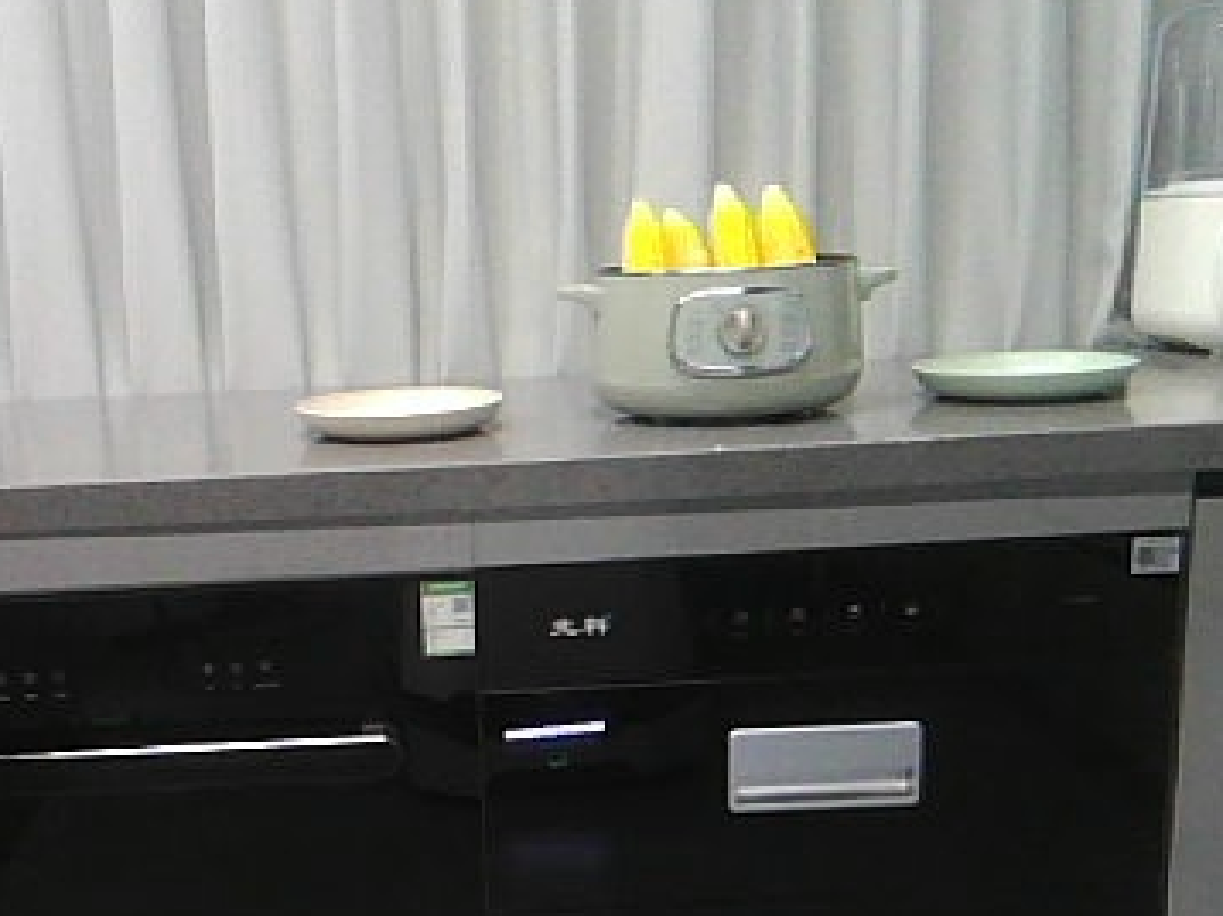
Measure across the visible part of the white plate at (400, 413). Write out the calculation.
Physical size ≈ 17.3 cm
Edges: (298, 413), (493, 413)
Apparent size = 493 - 298 = 195 px
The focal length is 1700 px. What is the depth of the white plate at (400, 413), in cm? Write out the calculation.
Distance from the camera = focal length · physical size / apparent size = 1700 · 17.3 / 195 = 150.8 cm
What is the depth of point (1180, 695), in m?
1.434
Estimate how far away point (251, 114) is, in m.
1.883
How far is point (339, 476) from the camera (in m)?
1.360
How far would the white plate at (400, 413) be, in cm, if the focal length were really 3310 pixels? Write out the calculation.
Distance from the camera = focal length · physical size / apparent size = 3310 · 17.3 / 195 = 293.7 cm
